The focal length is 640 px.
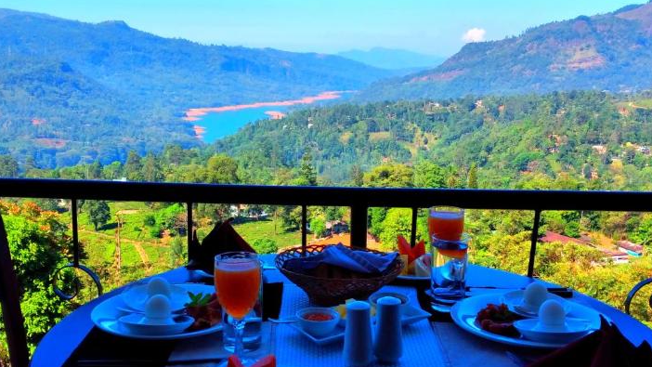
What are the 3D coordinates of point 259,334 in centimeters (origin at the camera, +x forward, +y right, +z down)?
(120, -13, 28)

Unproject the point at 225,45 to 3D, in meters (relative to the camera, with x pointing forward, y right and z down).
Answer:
(46.62, -7.24, -9.86)

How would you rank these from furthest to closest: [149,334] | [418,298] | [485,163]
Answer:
[485,163]
[418,298]
[149,334]

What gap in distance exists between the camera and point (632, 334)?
1302 millimetres

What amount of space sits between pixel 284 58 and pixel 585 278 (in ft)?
107

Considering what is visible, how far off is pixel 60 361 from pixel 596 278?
64.3 ft

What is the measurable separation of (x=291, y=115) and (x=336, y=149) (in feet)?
9.85

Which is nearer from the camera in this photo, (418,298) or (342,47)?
(418,298)

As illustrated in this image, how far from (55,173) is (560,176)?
14198mm

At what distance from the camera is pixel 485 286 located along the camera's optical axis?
1.61 metres

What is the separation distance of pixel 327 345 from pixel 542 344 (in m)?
0.40

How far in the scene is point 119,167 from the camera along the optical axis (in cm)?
2154

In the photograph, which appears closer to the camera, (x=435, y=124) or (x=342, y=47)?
(x=435, y=124)

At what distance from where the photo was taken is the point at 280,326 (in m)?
1.31

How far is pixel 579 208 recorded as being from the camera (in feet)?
6.61

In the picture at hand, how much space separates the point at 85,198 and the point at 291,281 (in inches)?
34.2

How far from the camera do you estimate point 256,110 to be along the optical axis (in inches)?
1439

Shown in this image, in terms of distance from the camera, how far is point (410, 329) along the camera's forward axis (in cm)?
129

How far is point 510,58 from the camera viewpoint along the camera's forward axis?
31746 mm

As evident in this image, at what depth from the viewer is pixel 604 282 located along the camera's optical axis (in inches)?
742

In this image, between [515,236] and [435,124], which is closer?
[515,236]

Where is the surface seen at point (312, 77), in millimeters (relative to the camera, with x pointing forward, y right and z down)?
(46272, -962, -7548)

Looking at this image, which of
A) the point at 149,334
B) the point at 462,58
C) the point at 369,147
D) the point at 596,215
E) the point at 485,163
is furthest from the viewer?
the point at 462,58
